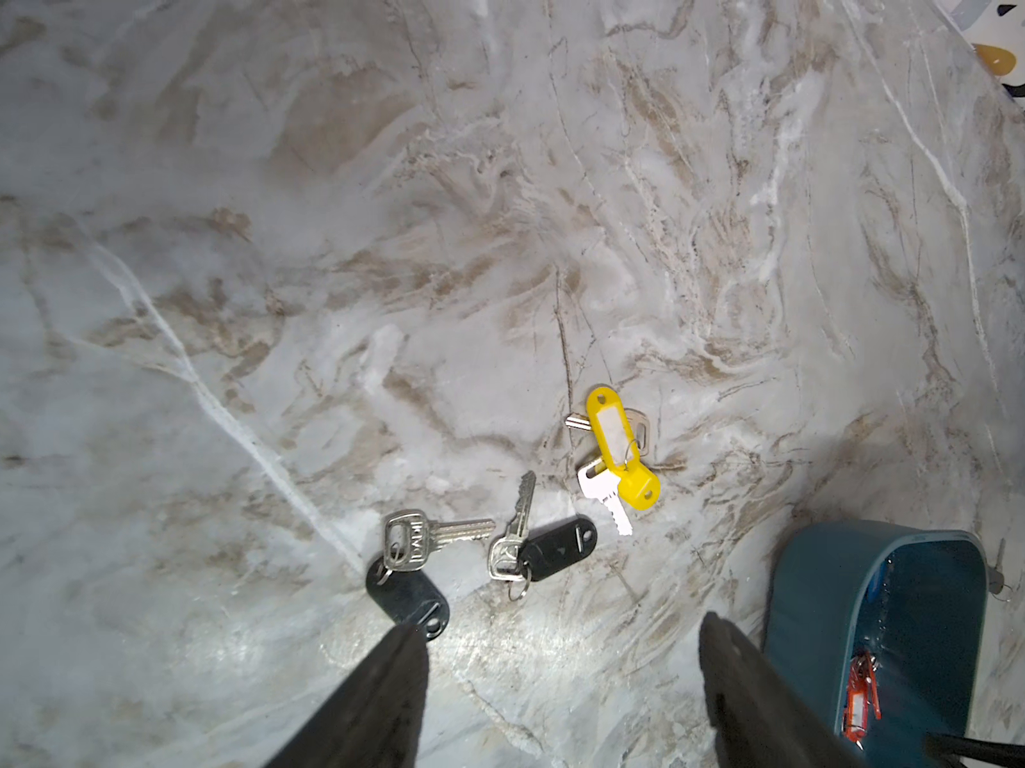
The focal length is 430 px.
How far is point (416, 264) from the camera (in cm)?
19.8
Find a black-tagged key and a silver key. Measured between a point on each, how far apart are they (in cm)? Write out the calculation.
Black-tagged key: pixel (407, 596), depth ≈ 20.5 cm
Silver key: pixel (416, 534), depth ≈ 20.5 cm
Gap in the image plane ≈ 2.7 cm
Depth gap = 20.5 - 20.5 = 0.0 cm
Distance = √(gap in the image plane² + depth gap²) = √(2.7² + 0.0²) = 2.7 cm
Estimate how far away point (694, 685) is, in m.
0.29
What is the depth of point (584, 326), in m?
0.24
